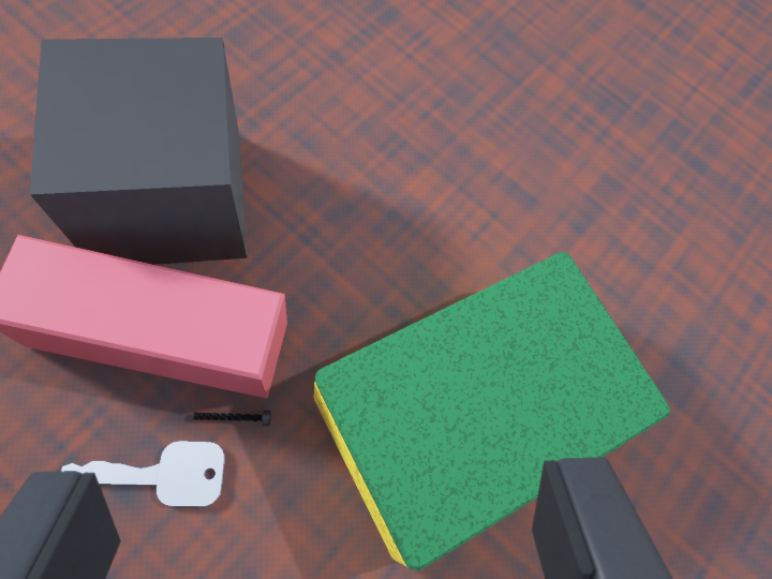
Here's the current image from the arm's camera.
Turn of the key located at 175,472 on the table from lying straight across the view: 1 degree
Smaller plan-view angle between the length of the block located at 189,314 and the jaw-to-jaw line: 12 degrees
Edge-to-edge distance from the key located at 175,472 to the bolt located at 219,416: 7 mm
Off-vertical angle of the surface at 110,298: 90 degrees
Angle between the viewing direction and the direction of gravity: 22 degrees
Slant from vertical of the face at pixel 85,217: 0 degrees
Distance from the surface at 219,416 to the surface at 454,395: 86 mm
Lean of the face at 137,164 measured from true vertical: 90 degrees
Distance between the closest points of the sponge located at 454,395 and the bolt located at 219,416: 16 mm
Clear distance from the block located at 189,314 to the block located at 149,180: 5 mm
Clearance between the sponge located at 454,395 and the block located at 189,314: 17 mm
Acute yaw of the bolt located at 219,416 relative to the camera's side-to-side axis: 0 degrees
